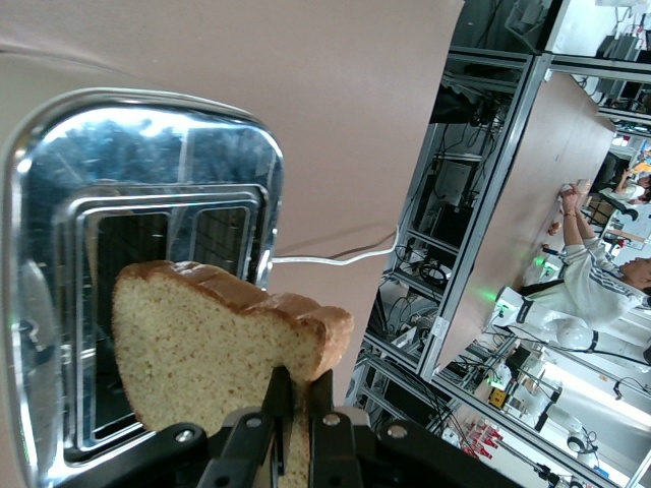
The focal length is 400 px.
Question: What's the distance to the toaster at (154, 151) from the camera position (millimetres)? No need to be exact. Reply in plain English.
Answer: From the viewpoint of this photo, the toaster at (154, 151) is 186 mm away.

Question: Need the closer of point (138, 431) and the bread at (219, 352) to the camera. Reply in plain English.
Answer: Of point (138, 431) and the bread at (219, 352), the shallower in depth is the bread at (219, 352).

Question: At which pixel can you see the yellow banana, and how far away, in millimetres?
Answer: The camera can't see the yellow banana from here.

